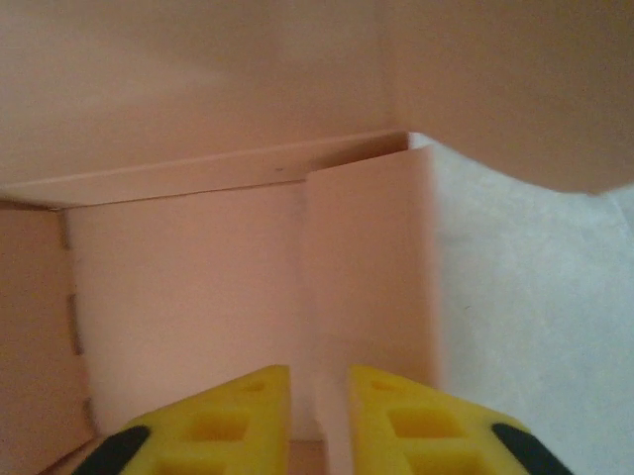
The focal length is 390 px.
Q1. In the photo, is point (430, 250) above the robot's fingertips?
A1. yes

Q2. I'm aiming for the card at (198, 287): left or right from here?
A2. left

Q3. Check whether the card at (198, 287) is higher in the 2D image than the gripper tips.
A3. yes

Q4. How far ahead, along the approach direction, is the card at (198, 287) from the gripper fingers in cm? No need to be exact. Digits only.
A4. 6

